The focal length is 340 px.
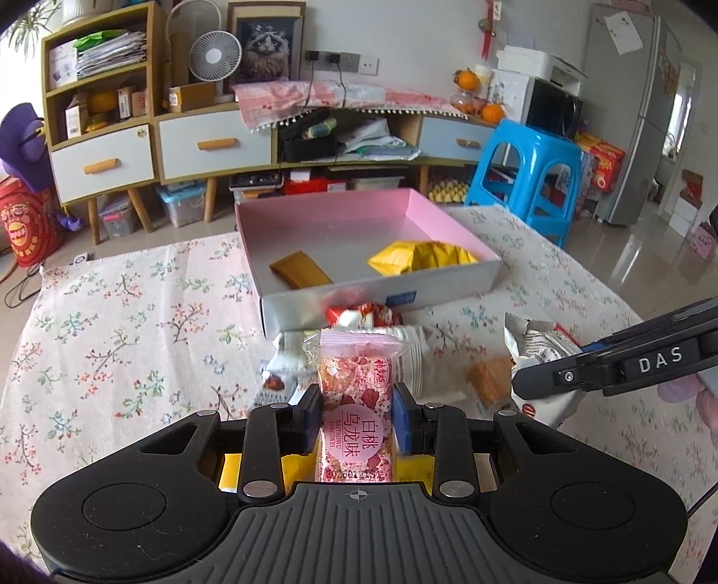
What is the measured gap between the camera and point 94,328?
0.260 metres

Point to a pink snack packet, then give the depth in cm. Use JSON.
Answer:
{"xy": [357, 404], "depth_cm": 13.3}

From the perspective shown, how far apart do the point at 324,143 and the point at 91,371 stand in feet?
3.310

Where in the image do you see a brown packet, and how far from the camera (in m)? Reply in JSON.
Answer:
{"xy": [300, 270], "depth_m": 0.336}

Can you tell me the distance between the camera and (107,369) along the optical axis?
23.0cm

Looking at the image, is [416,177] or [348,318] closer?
[348,318]

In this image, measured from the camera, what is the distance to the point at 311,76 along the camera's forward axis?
1053 mm

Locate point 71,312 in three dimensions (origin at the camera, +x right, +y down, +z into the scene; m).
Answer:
(-0.320, 0.003, 0.269)

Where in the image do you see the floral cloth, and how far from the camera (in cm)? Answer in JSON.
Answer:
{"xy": [126, 315], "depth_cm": 28.0}

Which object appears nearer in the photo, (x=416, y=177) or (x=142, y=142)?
(x=142, y=142)

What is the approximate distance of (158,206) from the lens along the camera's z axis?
39.85 inches

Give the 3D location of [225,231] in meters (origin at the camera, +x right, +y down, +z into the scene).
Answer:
(-0.447, -0.262, 1.035)

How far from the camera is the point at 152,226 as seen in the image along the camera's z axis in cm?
99.1

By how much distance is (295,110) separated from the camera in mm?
911

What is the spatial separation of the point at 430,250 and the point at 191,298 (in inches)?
9.58

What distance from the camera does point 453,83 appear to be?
4.087ft

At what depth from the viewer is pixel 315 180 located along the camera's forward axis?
111.2 cm

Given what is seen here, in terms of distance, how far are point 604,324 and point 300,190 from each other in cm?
102.3

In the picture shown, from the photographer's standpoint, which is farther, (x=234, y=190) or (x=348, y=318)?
(x=234, y=190)

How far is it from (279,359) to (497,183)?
1.421m
